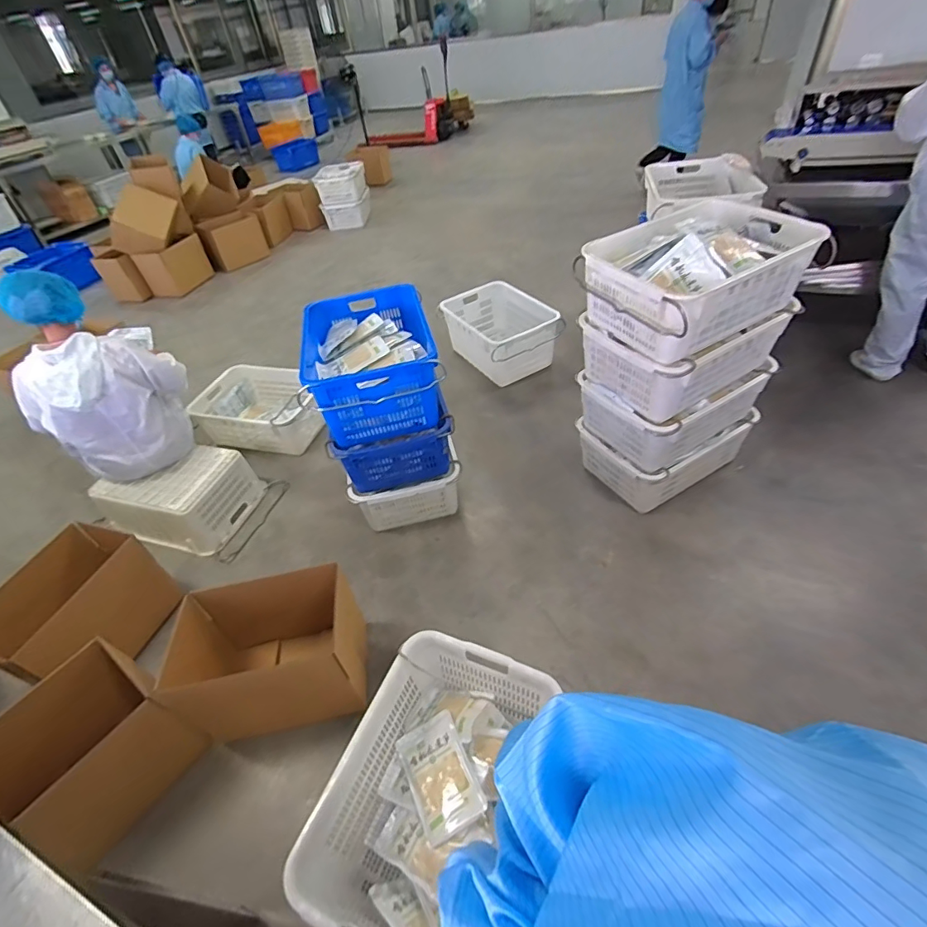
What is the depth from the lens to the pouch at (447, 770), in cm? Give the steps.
Edge pixels: (417, 727), (463, 831)
Real span across the view ~ 28.8 cm
Span in pixels = sqrt((463 - 417)**2 + (831 - 727)**2) = 114 px
Focal length ~ 480 px
Depth = focal length * real span / span in pixels = 480 * 28.8 / 114 = 121.3 cm
